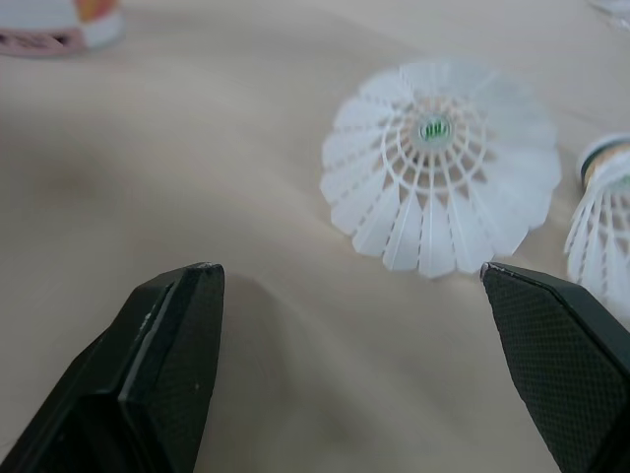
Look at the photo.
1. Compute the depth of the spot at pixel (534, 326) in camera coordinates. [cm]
Roughly 7.8 cm.
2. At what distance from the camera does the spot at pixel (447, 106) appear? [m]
Roughly 0.145 m.
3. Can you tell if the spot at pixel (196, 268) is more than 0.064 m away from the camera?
yes
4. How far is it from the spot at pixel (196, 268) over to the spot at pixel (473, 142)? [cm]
~11.2 cm
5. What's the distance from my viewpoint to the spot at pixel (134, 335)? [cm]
That's 6.1 cm.
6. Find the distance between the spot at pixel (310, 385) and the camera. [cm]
It's about 9.7 cm away.
